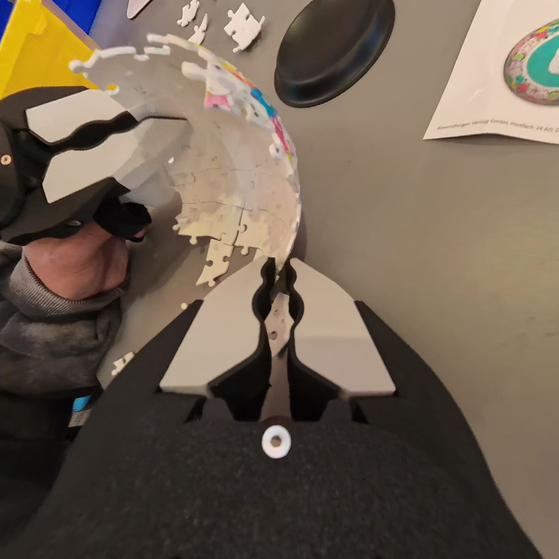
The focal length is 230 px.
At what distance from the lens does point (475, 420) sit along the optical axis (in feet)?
0.335

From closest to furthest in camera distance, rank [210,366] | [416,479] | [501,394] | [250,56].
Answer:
1. [416,479]
2. [210,366]
3. [501,394]
4. [250,56]

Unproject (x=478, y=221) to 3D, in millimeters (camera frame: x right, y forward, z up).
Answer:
(97, 114, 28)

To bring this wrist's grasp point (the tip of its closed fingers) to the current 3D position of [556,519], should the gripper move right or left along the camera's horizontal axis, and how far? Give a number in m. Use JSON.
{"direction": "right", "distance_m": 0.103}

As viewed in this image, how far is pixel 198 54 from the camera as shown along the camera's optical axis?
92 millimetres

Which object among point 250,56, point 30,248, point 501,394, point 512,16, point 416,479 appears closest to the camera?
point 416,479

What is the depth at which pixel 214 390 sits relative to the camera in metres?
0.063

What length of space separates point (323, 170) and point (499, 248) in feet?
0.354

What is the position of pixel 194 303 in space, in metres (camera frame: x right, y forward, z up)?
(-0.033, 0.092, -0.009)

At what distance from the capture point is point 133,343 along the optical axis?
23.5cm

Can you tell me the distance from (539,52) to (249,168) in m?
0.154

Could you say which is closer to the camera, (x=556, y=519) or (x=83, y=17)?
(x=556, y=519)

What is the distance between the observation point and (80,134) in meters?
0.141

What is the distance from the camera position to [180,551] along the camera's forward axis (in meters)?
0.036

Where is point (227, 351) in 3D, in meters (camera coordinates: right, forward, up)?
(-0.016, 0.073, -0.022)

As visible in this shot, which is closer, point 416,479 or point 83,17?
point 416,479

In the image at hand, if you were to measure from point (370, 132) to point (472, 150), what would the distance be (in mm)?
58

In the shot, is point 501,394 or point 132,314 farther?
point 132,314

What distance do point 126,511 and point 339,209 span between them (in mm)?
154

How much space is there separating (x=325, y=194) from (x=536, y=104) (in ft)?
0.343

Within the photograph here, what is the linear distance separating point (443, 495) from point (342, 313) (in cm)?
5.3

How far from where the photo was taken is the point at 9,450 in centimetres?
25.4

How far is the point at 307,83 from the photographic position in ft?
0.548

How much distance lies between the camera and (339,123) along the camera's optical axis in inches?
6.37

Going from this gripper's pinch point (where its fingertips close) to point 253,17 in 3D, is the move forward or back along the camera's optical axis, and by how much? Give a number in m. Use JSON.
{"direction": "forward", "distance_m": 0.082}

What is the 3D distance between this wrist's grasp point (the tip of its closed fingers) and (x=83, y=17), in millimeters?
772

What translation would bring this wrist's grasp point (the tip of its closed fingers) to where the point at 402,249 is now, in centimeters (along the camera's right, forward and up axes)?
(6.8, -1.4, 0.6)
